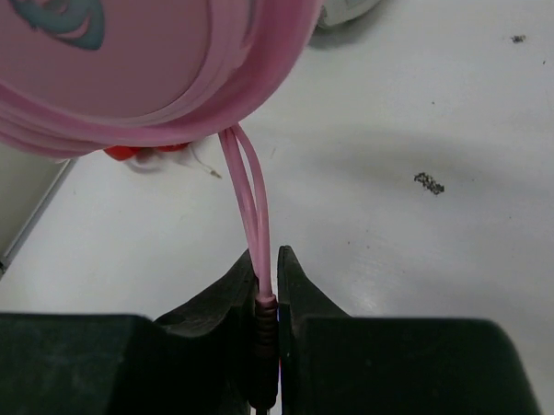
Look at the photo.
1. How long would a straight line from the point at (124, 303) to the point at (416, 346) be in centimetres? Roughly is fine. Return JSON.
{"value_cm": 44}
2. What depth does the camera see the point at (416, 346) at in centimetres? Roughly is fine. Return JSON.
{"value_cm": 3}
3. How far does the camera sit from the point at (486, 236) in centimetres? Roughly is fine. Return JSON.
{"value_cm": 28}
4. Report the depth value at the point at (109, 269). [centimetres] Roughly is fine. Return JSON.
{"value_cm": 46}
5. The point at (124, 303) is how far from the camera in centimetres? Roughly is fine. Return JSON.
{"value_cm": 42}
